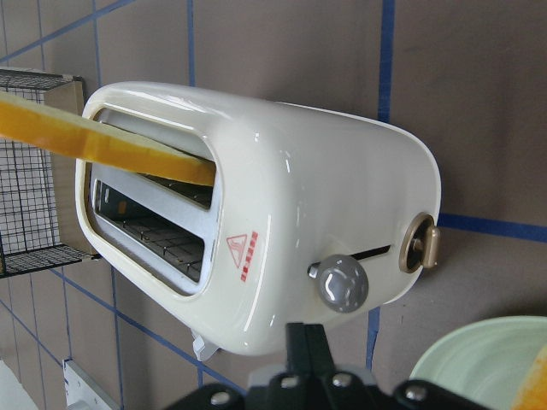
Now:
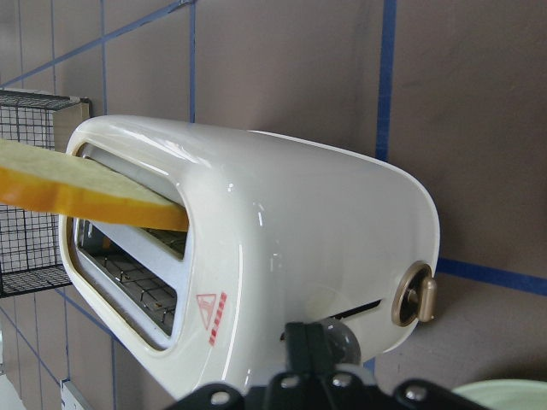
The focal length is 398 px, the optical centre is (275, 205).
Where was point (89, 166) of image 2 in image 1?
[108, 127]
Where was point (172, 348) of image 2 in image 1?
[202, 290]
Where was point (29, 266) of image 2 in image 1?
[27, 248]
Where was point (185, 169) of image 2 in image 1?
[212, 122]
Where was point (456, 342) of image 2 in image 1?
[456, 289]
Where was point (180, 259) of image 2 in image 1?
[207, 209]
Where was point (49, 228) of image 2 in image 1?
[45, 209]
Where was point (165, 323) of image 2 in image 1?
[189, 274]
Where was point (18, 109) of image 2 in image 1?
[8, 90]
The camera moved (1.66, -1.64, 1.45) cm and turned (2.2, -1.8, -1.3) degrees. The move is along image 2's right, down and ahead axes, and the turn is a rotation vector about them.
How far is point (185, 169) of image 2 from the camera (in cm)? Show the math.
Match in image 1: (212, 122)
Lens distortion: small
With the camera's turn undone = (212, 122) rotated by (-2.2, 1.8, 1.3) degrees = (227, 137)
Parallax in x = 227 - 185 = 42 px
Pixels from centre = 227 - 275 = -48 px
Depth = (focal length * move right - pixels from centre * move ahead) / parallax = (398 * 1.66 - (-48) * 1.45) / 42 = (660.68 - (-69.6)) / 42 = 730.28 / 42 = 17.4 cm
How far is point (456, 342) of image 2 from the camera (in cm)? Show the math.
Match in image 1: (456, 289)
Lens distortion: small
With the camera's turn undone = (456, 289) rotated by (-2.2, 1.8, 1.3) degrees = (471, 311)
Parallax in y = 311 - 342 = -31 px
Pixels from centre = 311 - 205 = 106 px
Depth = (focal length * move down - pixels from centre * move ahead) / parallax = (398 * (-1.64) - 106 * 1.45) / (-31) = (-652.72 - 153.7) / (-31) = -806.42 / (-31) = 26.0 cm
